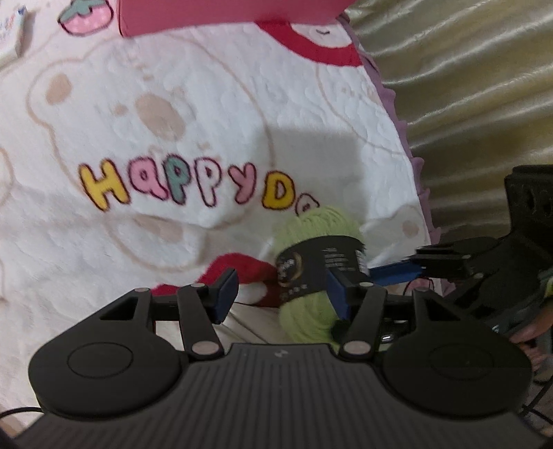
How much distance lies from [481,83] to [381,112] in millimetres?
370

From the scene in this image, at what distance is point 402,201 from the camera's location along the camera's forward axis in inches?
12.74

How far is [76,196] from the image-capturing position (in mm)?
151

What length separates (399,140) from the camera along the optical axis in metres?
0.33

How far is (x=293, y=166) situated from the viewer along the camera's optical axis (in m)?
0.25

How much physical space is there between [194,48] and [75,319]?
26.3 centimetres

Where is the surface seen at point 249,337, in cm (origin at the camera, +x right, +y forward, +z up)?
(-2.5, 19.5, -10.3)

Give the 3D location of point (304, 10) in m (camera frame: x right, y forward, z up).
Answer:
(0.032, 0.249, 0.254)

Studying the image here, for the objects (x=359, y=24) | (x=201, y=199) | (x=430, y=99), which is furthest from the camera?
(x=359, y=24)

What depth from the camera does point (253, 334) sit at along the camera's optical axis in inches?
7.78

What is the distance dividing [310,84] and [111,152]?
0.22 metres

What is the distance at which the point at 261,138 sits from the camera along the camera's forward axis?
9.25 inches

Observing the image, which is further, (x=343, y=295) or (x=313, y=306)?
(x=313, y=306)

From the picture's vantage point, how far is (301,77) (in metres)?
0.27

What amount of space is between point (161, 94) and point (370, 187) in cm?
24.7

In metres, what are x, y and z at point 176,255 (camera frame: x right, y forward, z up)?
(-0.074, 0.176, -0.031)

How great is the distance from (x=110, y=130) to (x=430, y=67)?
64.0 centimetres

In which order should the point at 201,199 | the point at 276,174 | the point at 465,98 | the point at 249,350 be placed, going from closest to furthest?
the point at 249,350 < the point at 201,199 < the point at 276,174 < the point at 465,98

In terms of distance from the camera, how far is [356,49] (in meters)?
0.32

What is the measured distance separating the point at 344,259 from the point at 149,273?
0.14m

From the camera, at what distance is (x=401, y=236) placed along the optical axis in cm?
31.6

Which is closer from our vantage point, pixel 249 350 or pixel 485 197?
pixel 249 350

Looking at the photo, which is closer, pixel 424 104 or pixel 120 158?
pixel 120 158
